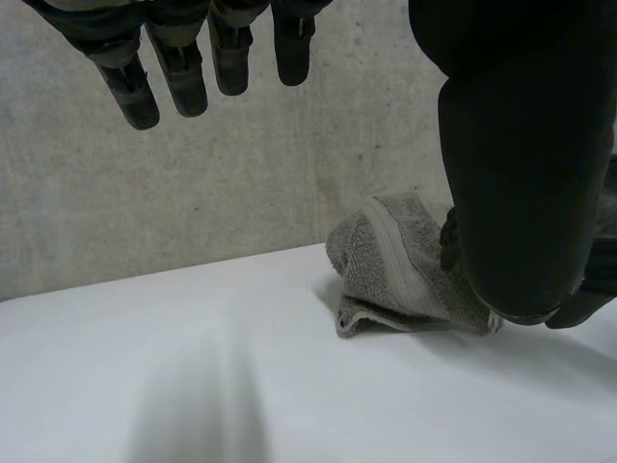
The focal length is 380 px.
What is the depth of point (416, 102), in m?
0.72
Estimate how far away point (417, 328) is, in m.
0.37
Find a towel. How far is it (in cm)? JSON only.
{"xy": [382, 250], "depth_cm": 37.4}
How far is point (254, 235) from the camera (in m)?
0.69
